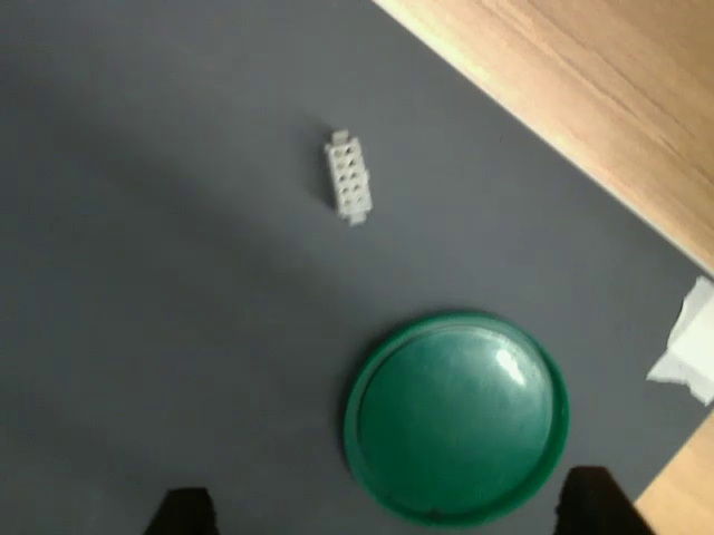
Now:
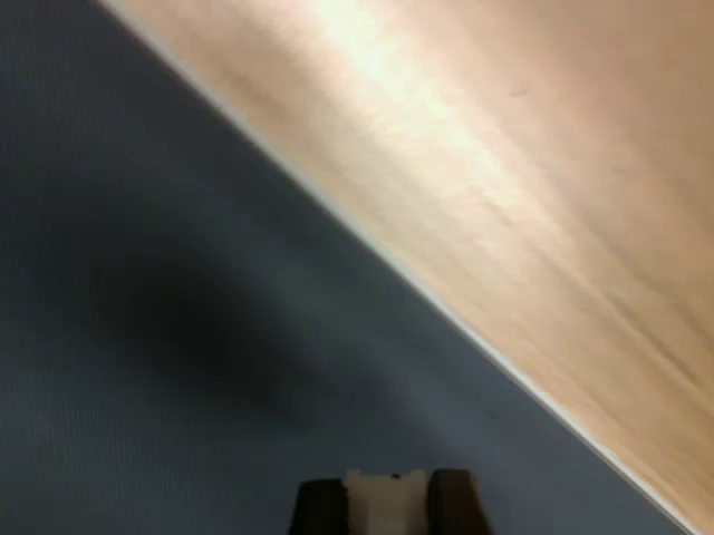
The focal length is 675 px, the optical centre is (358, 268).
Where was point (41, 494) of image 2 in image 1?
[244, 199]
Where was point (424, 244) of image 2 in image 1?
[440, 32]
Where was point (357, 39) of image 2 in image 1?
out of view
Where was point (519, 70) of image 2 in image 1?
out of view
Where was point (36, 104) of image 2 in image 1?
out of view
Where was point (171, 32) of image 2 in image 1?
out of view
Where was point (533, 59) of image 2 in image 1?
out of view
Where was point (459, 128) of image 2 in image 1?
out of view
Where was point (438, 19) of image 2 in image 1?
out of view
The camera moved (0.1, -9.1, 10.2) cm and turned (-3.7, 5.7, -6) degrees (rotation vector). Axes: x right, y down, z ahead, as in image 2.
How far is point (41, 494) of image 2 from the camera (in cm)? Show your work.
Match in image 1: (244, 199)
Lens distortion: small
Without the rotation = (244, 199) rotated by (3.7, -5.7, 6) degrees = (183, 137)
Disparity in y = 137 − 494 = -357 px
Pixels from centre = 137 − 268 = -131 px
Depth = (focal length × move down − pixels from centre × move ahead) ÷ disparity = (675 × (-9.1) − (-131) × 10.2) ÷ (-357) = (-6142.5 − (-1336.2)) ÷ (-357) = -4806.3 ÷ (-357) = 13.5 cm
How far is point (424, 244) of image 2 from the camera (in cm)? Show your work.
Match in image 1: (440, 32)
Lens distortion: small
Without the rotation = (440, 32) rotated by (3.7, -5.7, 6) degrees = (401, -9)
Disparity in y = -9 − 244 = -253 px
Pixels from centre = -9 − 268 = -277 px
Depth = (focal length × move down − pixels from centre × move ahead) ÷ disparity = (675 × (-9.1) − (-277) × 10.2) ÷ (-253) = (-6142.5 − (-2825.4)) ÷ (-253) = -3317.1 ÷ (-253) = 13.1 cm
